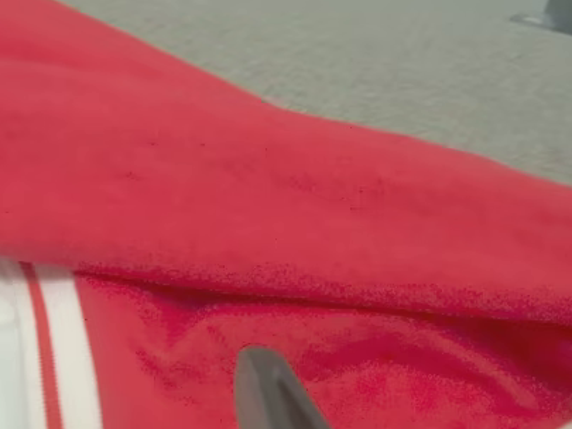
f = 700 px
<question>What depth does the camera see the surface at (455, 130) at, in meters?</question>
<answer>0.286 meters</answer>
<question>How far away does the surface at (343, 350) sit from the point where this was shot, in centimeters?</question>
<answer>16.9 centimeters</answer>
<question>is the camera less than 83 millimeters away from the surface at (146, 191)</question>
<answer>No</answer>
